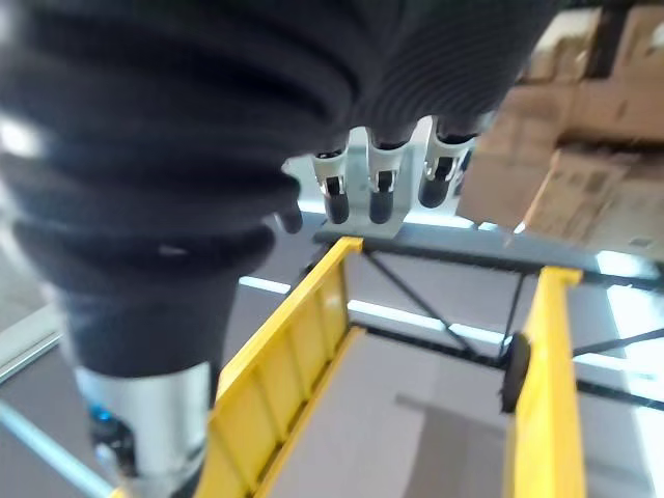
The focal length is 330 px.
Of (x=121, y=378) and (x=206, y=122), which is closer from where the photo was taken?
(x=206, y=122)

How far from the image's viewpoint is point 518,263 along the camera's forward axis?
3.072 feet

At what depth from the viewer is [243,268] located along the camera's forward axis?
0.271ft

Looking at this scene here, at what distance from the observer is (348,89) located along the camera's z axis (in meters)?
0.074

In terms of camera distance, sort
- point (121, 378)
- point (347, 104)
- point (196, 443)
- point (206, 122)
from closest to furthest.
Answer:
point (206, 122)
point (347, 104)
point (121, 378)
point (196, 443)

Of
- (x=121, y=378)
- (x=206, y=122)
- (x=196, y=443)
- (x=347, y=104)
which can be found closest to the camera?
(x=206, y=122)

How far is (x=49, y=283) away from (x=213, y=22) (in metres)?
0.059

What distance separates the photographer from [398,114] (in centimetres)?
9.4

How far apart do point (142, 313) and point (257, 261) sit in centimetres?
3.1

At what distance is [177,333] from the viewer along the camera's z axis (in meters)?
0.096

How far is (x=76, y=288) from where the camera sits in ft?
0.224

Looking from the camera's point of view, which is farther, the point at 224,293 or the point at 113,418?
the point at 113,418

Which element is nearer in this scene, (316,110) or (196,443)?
(316,110)

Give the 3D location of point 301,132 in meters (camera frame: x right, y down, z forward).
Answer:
(-0.003, -0.029, 0.071)

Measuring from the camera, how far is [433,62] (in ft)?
0.259

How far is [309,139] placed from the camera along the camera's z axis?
0.075m

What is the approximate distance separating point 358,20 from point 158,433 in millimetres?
167

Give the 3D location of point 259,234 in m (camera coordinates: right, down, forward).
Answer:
(-0.014, -0.007, 0.080)

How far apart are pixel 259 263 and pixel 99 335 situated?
46 millimetres

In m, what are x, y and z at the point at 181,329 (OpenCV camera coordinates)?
(-0.039, 0.019, 0.096)

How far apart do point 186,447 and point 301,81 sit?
0.561 feet

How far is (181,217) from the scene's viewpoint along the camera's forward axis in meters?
0.062
